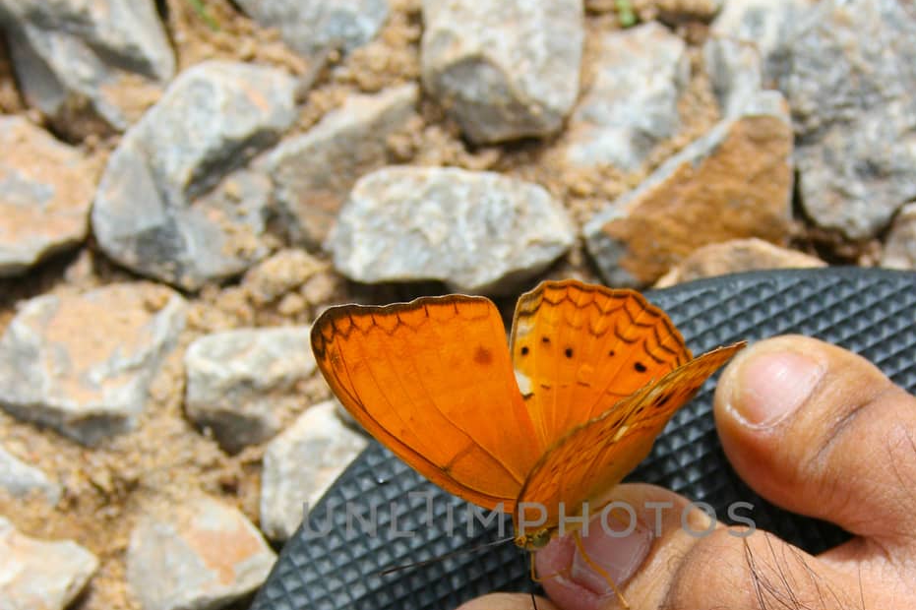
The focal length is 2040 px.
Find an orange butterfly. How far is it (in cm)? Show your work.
Location: (515, 394)
Opposite edges: (326, 378), (685, 403)
Size in the image = sqrt((685 - 326)^2 + (403 - 378)^2) = 360 px
True size ≈ 4.2 cm
Distance = focal length * true size / size in the image = 2040 * 4.2 / 360 = 23.8 cm
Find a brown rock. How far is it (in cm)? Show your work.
Location: (701, 197)
Opposite edges: (600, 267), (790, 137)
Size in the image = sqrt((790 - 600)^2 + (267 - 137)^2) = 230 px
True size ≈ 3.4 cm
Distance = focal length * true size / size in the image = 2040 * 3.4 / 230 = 30.2 cm
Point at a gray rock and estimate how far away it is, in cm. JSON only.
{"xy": [871, 94], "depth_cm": 30.8}
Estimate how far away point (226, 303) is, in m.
0.303
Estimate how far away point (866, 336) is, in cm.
28.3
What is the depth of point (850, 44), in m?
0.308
